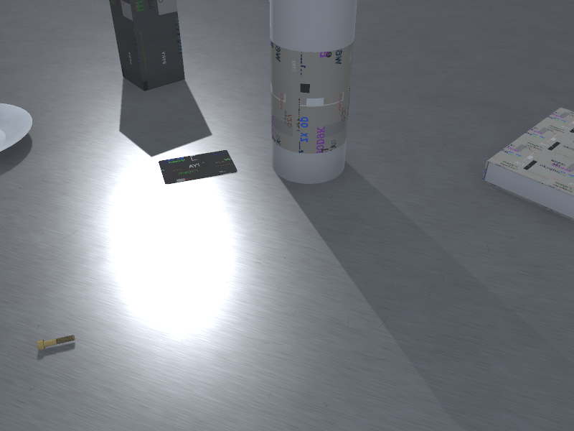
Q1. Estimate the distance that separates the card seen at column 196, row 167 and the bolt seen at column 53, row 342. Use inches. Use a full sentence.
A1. The estimated distance from the bolt seen at column 53, row 342 to the card seen at column 196, row 167 is 11.2 in.

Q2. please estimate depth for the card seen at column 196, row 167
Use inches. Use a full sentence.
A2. The card seen at column 196, row 167 has a depth from the camera of 26.4 in.

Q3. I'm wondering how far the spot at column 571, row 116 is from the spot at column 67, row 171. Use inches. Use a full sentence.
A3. The distance of the spot at column 67, row 171 from the spot at column 571, row 116 is about 25.0 in.

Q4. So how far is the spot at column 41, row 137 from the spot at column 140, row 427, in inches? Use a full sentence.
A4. From the spot at column 41, row 137 to the spot at column 140, row 427 it is 18.6 in.

